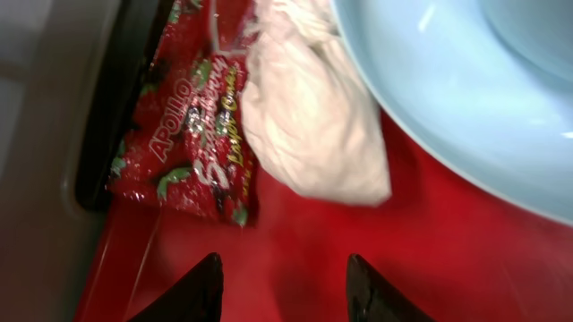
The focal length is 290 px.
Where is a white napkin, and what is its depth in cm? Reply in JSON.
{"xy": [311, 120], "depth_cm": 7.8}
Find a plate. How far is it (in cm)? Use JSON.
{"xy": [480, 106], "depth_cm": 9.5}
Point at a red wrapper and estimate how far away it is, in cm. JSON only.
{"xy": [183, 165], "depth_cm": 9.9}
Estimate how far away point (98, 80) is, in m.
0.10
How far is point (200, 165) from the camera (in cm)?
9.8
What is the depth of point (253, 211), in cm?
11.9
